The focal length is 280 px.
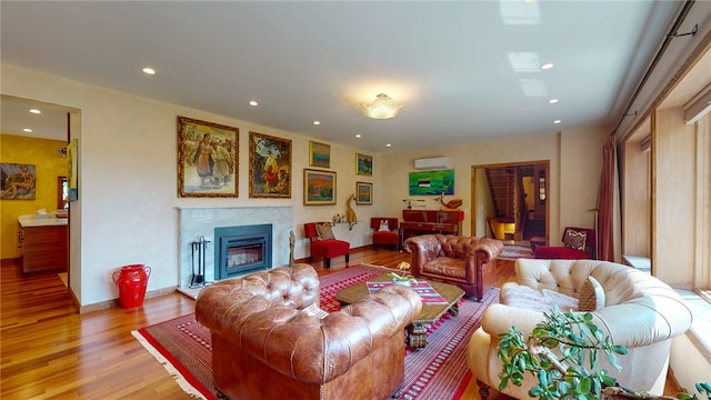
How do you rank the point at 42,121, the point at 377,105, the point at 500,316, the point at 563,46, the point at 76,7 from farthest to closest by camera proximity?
1. the point at 42,121
2. the point at 377,105
3. the point at 563,46
4. the point at 76,7
5. the point at 500,316

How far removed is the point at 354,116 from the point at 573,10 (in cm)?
303

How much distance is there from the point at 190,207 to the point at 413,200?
541cm

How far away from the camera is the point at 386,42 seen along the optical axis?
244 cm

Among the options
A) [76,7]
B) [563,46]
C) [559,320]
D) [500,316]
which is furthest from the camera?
[563,46]

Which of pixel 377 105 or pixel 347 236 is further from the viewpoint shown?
pixel 347 236

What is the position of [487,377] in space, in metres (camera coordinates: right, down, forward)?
(0.83, 1.12, 1.74)

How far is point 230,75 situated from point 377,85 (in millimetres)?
1674

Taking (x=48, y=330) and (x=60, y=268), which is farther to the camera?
(x=60, y=268)

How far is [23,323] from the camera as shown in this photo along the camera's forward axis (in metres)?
2.97

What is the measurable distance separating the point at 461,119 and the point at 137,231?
205 inches

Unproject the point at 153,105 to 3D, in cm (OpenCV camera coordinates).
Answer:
(-286, -135, 390)

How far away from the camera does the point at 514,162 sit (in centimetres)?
612

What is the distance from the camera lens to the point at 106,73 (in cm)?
307

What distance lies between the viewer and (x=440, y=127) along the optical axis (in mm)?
5223

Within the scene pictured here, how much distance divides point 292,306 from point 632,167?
5114 millimetres

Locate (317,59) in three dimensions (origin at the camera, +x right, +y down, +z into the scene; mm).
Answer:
(-379, -1388, 2723)

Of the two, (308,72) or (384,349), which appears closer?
(384,349)

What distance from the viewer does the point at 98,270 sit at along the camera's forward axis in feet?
11.3

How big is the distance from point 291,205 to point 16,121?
4.90m

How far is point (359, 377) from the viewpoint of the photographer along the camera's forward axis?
1.52m

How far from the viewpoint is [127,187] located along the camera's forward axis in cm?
367

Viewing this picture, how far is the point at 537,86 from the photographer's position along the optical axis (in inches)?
131
